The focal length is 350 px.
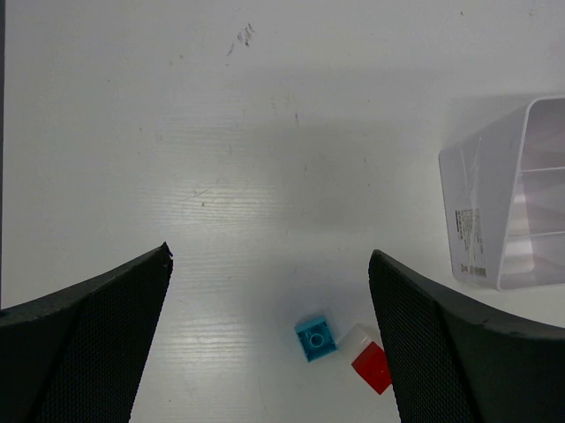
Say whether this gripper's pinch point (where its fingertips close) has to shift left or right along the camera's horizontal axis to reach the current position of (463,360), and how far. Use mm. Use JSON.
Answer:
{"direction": "right", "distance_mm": 43}

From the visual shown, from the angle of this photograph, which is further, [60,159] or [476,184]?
[60,159]

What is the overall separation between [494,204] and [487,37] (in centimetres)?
22.3

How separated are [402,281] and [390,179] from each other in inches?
10.96

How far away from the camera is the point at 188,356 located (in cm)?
34.3

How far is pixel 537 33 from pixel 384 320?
0.44m

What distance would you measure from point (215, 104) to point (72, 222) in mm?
188

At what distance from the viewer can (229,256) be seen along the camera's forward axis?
0.35 meters

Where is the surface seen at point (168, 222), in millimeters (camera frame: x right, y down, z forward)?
(-115, 9, 350)

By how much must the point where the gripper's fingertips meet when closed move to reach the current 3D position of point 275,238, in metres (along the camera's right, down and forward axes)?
(0.000, 0.008, 0.206)

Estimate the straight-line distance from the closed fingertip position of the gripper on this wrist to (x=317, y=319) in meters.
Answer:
0.21

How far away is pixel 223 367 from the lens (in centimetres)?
34.4

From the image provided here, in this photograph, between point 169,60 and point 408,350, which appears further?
point 169,60

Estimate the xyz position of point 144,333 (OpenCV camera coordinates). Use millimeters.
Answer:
(-49, 43, 123)

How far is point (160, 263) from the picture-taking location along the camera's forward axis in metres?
0.14

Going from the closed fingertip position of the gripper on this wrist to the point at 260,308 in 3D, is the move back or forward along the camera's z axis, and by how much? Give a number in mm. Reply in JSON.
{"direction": "forward", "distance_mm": 201}

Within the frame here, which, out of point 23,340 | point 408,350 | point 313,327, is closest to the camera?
point 23,340

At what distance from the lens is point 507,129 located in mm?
261

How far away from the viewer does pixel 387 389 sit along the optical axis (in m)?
0.35

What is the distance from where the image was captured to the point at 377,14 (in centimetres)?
37.8

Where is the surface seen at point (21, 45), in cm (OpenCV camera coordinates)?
(-26.9, -17.5, 35.4)

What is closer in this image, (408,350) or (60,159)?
(408,350)

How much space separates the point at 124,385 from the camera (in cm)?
10.8

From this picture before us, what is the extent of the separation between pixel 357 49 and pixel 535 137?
0.20 meters

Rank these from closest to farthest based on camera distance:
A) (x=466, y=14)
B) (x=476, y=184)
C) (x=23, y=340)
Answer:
(x=23, y=340) < (x=476, y=184) < (x=466, y=14)

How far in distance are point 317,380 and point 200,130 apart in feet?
0.93

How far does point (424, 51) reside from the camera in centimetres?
37.9
